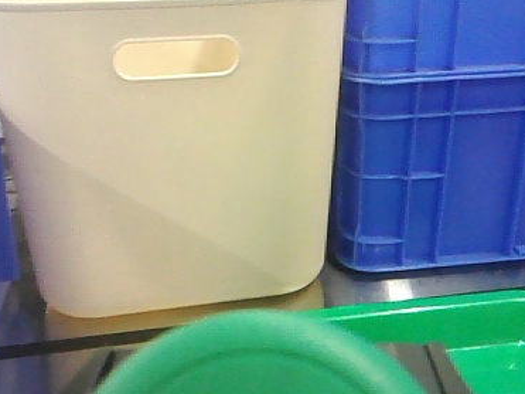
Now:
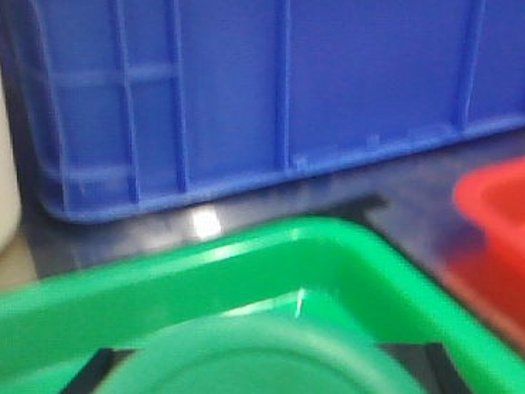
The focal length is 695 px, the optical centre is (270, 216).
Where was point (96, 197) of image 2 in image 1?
[373, 257]
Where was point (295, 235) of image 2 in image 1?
[517, 299]
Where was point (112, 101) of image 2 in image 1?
[396, 192]
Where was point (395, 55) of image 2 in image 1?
out of view
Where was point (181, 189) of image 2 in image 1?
[432, 258]
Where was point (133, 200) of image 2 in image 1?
[398, 262]
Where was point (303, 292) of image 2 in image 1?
[520, 342]
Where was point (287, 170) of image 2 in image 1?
[512, 254]
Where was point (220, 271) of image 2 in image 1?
[465, 316]
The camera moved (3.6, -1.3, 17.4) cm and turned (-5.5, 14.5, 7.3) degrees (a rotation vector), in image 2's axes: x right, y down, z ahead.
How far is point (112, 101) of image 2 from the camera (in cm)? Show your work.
Same point in image 1: (396, 192)
Lens distortion: small
Corrected for the turn = (396, 192) rotated by (5.5, -14.5, -7.3) degrees = (211, 121)
Parallax in x = 211 - 112 = 99 px
Pixels from centre = 211 - 270 = -59 px
Depth = (focal length * move right - pixels from centre * move ahead) / parallax = (695 * 3.6 - (-59) * 17.4) / 99 = (2502 - (-1026.6)) / 99 = 3528.6 / 99 = 35.6 cm
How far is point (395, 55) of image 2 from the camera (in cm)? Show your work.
Same point in image 1: out of view, so can't triangulate
Depth ≈ 43.3 cm
